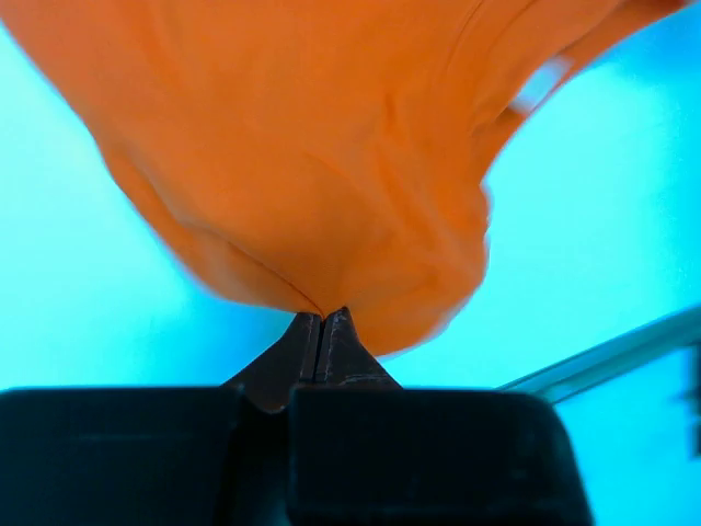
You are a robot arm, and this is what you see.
Locate the t-shirt and estimate the distance from the camera (cm). If it isn't there, say unknown.

329,153, 25.1 centimeters

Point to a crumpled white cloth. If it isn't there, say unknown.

unknown

